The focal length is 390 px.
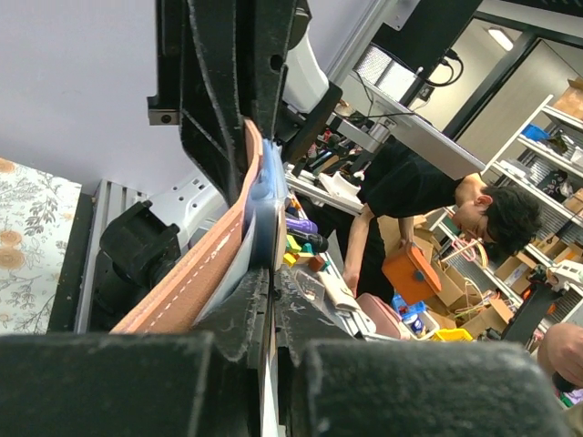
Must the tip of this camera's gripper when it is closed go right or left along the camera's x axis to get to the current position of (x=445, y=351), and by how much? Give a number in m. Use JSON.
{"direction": "right", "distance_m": 0.021}

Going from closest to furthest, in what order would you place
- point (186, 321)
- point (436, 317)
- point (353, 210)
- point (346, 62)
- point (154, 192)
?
point (186, 321), point (346, 62), point (154, 192), point (353, 210), point (436, 317)

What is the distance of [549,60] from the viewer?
3930 mm

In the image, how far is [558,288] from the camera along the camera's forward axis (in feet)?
2.74

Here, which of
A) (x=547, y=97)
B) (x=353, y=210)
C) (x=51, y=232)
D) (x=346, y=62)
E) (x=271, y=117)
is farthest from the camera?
(x=547, y=97)

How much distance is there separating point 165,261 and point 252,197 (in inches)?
13.86

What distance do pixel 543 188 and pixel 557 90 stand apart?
0.99 m

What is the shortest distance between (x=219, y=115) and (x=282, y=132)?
385 mm

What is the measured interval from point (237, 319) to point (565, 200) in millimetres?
4146

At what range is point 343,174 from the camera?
1.50 meters

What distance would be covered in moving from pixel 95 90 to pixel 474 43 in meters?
4.79

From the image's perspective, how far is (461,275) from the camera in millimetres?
3656

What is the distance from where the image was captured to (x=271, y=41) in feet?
0.61

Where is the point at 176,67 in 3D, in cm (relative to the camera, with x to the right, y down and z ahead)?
(-6.2, -8.0, 20.6)

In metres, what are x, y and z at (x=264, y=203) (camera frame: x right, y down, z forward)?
(-0.009, -0.005, 0.131)

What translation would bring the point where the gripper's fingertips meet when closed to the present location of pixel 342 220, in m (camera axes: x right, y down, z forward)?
(0.198, -0.011, 1.357)

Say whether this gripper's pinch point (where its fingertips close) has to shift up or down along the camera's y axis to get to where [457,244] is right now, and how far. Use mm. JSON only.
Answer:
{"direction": "down", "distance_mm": 237}

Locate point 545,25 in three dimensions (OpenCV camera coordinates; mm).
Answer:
(2521, -1928, 3985)

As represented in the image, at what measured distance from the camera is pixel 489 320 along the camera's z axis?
2.99 m

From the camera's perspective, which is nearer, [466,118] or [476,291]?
[476,291]

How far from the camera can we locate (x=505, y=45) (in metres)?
4.18

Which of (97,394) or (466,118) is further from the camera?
(466,118)

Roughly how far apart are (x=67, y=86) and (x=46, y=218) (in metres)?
0.23

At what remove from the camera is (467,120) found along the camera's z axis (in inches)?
166.19

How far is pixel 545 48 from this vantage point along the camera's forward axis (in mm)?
3954

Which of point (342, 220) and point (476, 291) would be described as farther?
point (476, 291)

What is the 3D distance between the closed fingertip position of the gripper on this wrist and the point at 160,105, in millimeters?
131
